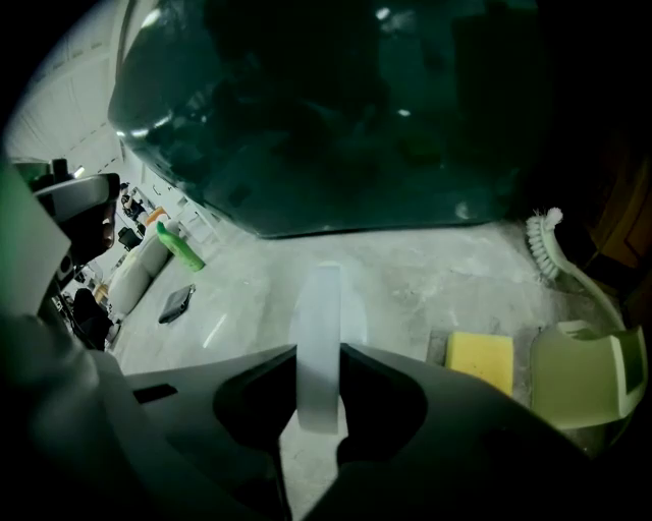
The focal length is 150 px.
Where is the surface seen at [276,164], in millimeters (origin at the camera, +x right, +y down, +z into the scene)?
(-71, -142, 192)

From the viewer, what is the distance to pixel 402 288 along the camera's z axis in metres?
0.20

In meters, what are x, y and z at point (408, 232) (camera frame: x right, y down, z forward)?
(0.149, -0.056, 0.258)

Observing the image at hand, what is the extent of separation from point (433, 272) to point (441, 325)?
0.08 m

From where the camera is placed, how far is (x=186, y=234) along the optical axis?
3.768 ft

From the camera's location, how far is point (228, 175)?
0.708 ft

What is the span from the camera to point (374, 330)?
0.570 feet

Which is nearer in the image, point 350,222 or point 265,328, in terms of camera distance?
point 265,328

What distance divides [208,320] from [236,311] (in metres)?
0.09

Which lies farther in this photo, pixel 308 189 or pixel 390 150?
pixel 308 189

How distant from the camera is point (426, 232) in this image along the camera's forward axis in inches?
9.61

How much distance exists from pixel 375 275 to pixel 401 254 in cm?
5.8

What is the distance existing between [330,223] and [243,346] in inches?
10.29

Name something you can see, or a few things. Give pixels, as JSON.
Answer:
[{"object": "bathtub", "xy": [336, 112]}]

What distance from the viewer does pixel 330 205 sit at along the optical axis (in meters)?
0.25

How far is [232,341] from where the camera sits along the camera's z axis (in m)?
0.22

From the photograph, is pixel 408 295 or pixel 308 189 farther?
pixel 308 189

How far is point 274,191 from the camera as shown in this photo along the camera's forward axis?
0.24 meters
